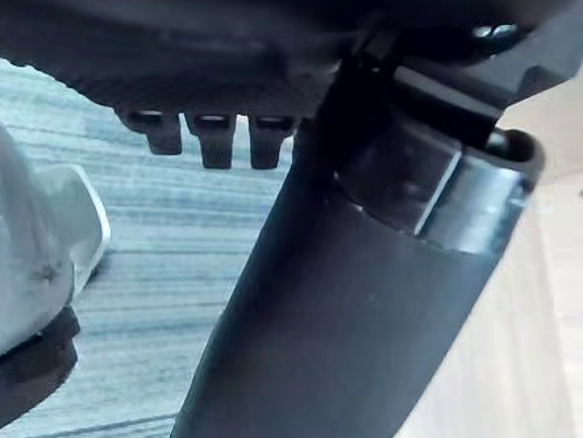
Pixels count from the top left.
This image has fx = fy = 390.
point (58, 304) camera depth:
4.7 inches
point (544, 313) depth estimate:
26.1 inches
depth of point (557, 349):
26.0 inches
